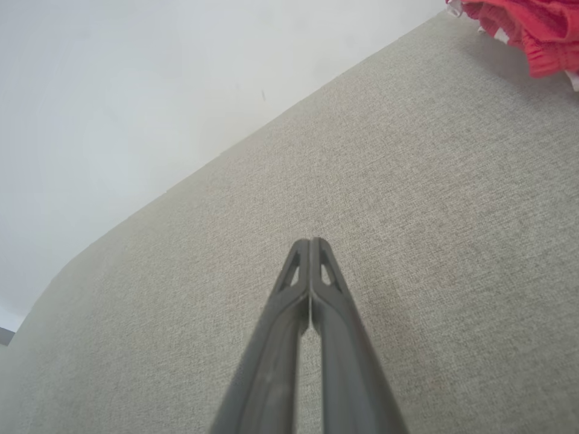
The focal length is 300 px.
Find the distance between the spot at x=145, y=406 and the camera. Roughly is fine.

about 20 cm

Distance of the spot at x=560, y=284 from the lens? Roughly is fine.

about 11 cm

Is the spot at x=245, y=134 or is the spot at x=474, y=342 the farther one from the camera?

the spot at x=245, y=134

